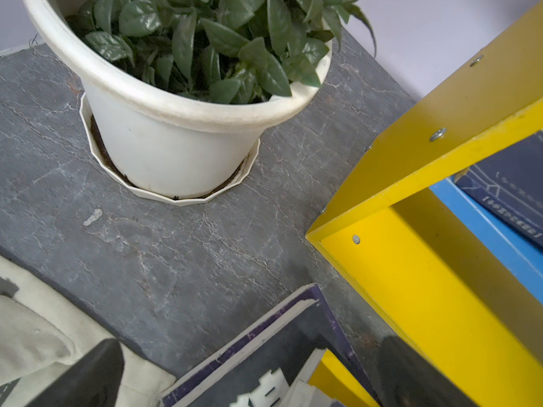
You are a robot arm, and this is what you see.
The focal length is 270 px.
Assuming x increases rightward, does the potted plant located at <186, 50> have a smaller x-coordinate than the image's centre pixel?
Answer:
yes
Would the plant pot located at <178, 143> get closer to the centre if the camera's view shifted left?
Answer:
yes
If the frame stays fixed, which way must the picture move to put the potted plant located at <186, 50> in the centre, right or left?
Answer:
right
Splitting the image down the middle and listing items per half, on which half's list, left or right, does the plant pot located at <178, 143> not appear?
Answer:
right
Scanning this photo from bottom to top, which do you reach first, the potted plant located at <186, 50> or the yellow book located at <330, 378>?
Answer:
the yellow book
